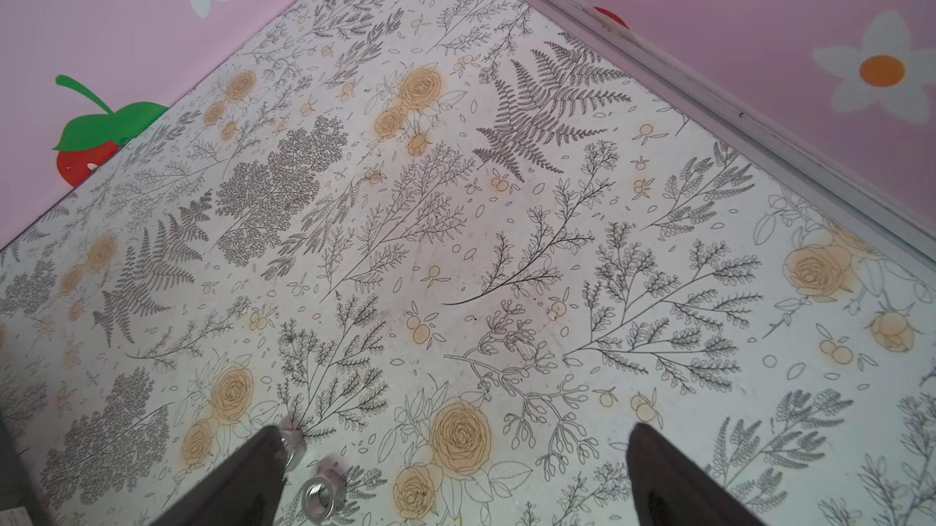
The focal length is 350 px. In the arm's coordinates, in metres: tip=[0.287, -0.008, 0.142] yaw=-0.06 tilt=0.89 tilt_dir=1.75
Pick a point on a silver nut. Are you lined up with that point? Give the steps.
Silver nut: at (323, 492)
Going straight down, the gripper lands at: (518, 425)
Error right in the picture ≈ -0.127 m
Error up in the picture ≈ -0.040 m
Picture right, in the arm's axes = (cos(yaw), sin(yaw)) = (cos(-0.06), sin(-0.06)) = (0.998, -0.060)
Picture up, in the arm's axes = (-sin(yaw), cos(yaw)) = (0.060, 0.998)
Move = error right * picture right + error up * picture up = -0.127 * (0.998, -0.060) + (-0.040) * (0.060, 0.998) = (-0.129, -0.032) m
Target = tip + move = (0.287, -0.008) + (-0.129, -0.032) = (0.158, -0.040) m
Distance to move = sqrt((-0.129)^2 + (-0.032)^2) = 0.133 m
Lined up (within 0.02 m)? 0.133 >= 0.02, so no
